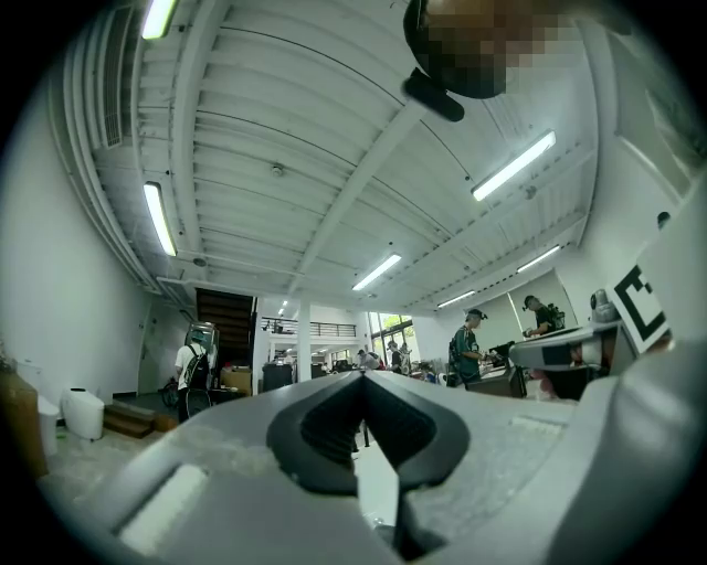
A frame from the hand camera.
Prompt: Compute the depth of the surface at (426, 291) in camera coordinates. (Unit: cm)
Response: Approximately 448cm.

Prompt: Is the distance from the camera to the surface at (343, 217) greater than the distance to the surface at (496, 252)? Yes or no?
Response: no

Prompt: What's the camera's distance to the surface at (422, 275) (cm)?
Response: It's 358cm away.

